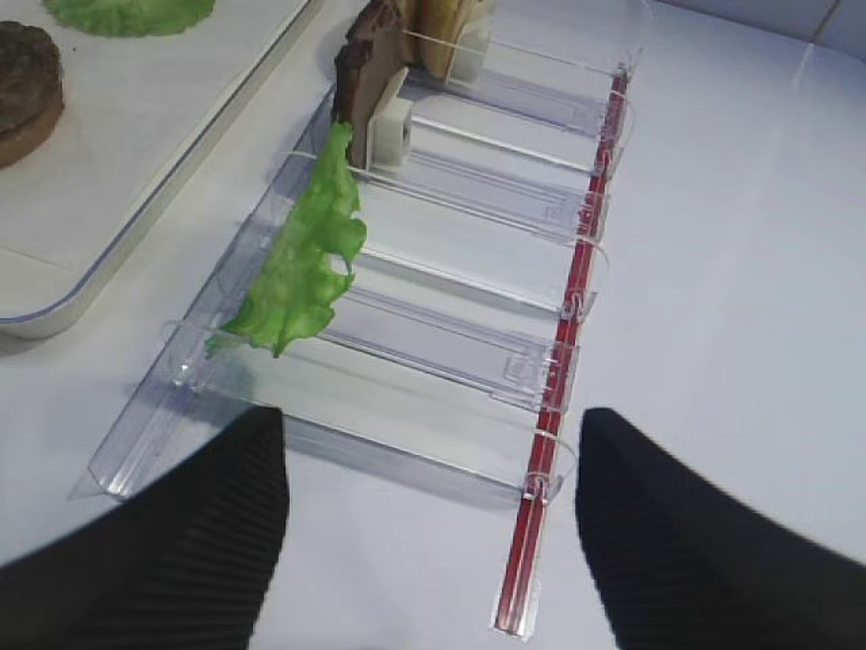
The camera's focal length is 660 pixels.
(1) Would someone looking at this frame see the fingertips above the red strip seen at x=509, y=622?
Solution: Yes.
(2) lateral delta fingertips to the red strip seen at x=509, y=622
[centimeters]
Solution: 3.0cm to the right.
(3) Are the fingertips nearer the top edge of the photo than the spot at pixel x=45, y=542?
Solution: Yes.
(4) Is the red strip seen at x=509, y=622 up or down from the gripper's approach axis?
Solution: Down.
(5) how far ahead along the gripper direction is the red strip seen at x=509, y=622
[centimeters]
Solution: 9.3cm.
